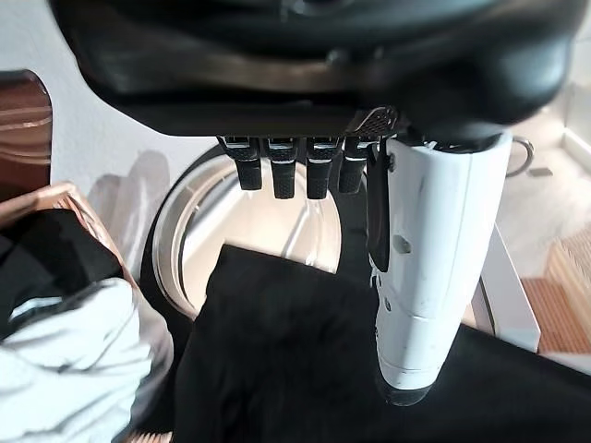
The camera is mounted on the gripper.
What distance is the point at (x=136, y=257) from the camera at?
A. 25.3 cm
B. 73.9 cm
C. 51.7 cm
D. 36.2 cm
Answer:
B.
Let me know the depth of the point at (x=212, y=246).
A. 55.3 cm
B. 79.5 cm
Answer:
A.
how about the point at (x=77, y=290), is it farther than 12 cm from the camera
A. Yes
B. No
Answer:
A.
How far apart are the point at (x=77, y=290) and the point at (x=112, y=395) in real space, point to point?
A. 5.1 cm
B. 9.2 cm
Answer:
B.
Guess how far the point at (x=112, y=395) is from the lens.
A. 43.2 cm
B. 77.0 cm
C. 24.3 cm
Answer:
C.
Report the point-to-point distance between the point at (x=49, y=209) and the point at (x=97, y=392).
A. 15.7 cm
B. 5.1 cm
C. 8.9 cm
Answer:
A.
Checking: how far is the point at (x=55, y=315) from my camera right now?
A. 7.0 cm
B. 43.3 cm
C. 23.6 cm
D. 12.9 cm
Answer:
C.
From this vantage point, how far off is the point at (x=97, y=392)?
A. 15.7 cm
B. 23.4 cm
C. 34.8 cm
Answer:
B.
